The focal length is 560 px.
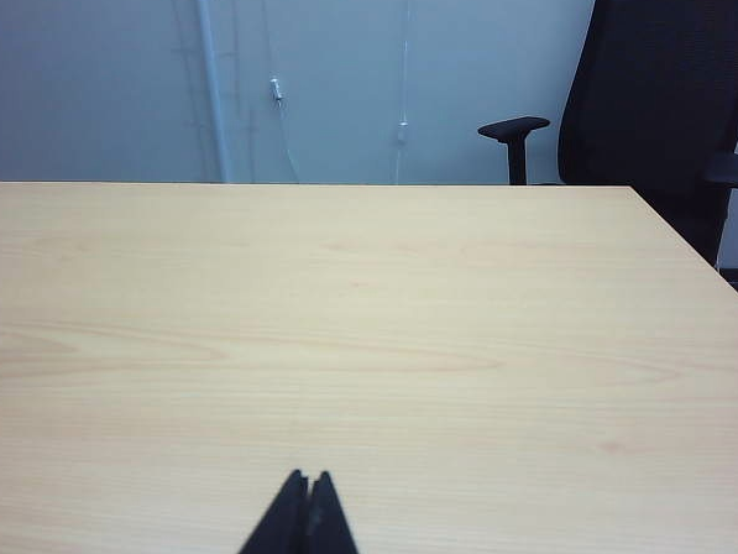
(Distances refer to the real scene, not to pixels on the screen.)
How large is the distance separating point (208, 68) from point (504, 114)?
0.943 m

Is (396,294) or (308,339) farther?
(396,294)

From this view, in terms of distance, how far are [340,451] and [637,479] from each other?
0.510 ft

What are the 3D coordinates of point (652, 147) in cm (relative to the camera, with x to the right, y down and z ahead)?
(71.1, -32.5, 142.4)

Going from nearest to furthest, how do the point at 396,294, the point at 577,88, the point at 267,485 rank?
the point at 267,485 < the point at 396,294 < the point at 577,88

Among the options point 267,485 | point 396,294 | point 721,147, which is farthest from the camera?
point 721,147

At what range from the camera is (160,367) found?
0.383 meters

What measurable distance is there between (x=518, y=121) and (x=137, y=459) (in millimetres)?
1457

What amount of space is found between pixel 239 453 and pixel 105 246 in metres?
0.336

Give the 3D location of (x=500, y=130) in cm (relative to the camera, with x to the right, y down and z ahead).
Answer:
(35.3, -39.4, 151.8)

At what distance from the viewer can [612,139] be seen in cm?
150.0

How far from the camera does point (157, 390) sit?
36.1 cm

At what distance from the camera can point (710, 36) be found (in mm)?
1298

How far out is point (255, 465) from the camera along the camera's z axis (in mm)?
304

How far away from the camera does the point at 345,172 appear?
189.6cm

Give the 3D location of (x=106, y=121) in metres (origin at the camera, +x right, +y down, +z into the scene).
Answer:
(-0.875, -0.518, 1.880)

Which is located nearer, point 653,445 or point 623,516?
point 623,516

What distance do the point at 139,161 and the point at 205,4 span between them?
57.3cm

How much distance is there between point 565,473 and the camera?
0.973ft

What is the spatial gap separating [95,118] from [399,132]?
101.4 cm

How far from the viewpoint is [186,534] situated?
0.877 feet

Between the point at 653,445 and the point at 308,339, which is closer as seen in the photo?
the point at 653,445

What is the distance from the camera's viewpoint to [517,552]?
0.257 meters
